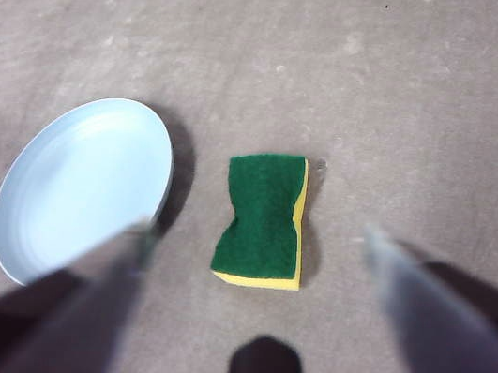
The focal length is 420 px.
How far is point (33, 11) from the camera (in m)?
0.66
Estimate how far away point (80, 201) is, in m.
0.43
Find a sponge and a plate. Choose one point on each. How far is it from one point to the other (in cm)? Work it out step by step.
Sponge: pixel (258, 248), depth ≈ 31.6 cm
Plate: pixel (92, 176), depth ≈ 44.5 cm
Offset in the image plane ≈ 18.0 cm
Depth offset = 44.5 − 31.6 = 12.9 cm
Straight-line distance = √(offset in the image plane² + depth offset²) = √(18.0² + 12.9²) = 22.1 cm
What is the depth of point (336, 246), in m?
0.33
